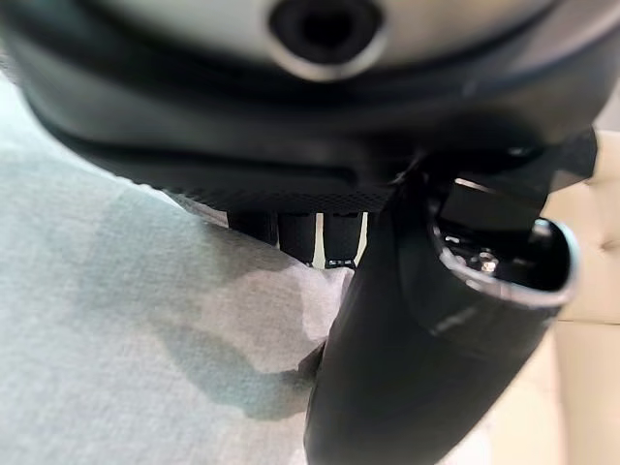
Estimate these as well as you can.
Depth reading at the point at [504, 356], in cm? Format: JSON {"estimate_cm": 6.9}
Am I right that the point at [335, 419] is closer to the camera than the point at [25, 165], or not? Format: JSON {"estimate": true}
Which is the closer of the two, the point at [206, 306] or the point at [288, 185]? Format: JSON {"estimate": "point at [288, 185]"}
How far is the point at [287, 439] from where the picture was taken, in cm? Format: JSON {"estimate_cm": 11.7}
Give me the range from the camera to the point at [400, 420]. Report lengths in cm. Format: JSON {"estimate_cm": 8.4}
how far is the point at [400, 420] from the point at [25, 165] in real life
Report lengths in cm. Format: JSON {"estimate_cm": 17.2}
